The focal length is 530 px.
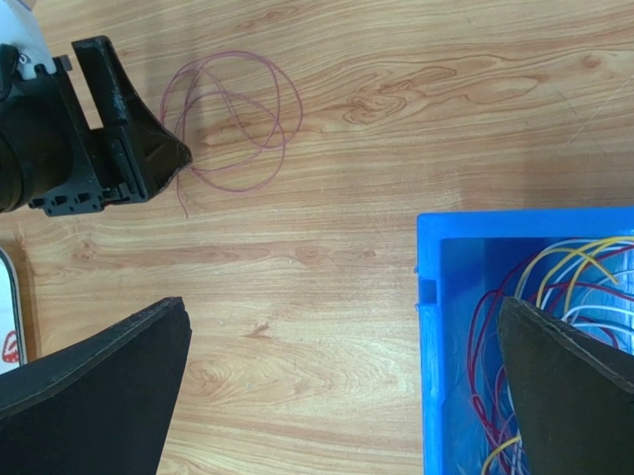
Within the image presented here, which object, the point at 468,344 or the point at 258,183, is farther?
the point at 258,183

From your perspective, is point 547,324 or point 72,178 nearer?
point 547,324

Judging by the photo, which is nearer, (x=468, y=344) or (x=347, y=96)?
(x=468, y=344)

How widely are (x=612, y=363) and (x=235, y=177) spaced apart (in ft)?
1.17

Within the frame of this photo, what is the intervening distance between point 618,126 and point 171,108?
33.3 cm

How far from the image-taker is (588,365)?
0.09 meters

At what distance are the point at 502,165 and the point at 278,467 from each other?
28.3 cm

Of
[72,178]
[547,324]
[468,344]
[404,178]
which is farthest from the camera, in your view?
[404,178]

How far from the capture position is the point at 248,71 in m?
0.41

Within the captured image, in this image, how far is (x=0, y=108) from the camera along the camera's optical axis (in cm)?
30.1

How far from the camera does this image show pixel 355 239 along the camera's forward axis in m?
0.38

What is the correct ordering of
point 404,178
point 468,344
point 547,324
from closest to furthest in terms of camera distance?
1. point 547,324
2. point 468,344
3. point 404,178

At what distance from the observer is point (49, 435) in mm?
82

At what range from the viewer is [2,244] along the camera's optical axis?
0.55 m

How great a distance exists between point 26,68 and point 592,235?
0.31m

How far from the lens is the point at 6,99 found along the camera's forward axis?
315mm

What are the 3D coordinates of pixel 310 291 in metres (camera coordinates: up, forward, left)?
(-0.040, 0.398, 0.004)

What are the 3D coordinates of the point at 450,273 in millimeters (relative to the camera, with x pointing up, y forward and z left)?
(-17, 256, -65)

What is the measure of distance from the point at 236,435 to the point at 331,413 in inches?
3.56

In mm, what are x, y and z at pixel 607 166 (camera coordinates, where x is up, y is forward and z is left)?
(42, 306, -172)

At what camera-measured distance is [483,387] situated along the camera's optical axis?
32.2 centimetres

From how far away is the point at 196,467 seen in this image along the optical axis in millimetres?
452

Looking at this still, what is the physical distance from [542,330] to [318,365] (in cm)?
29.7
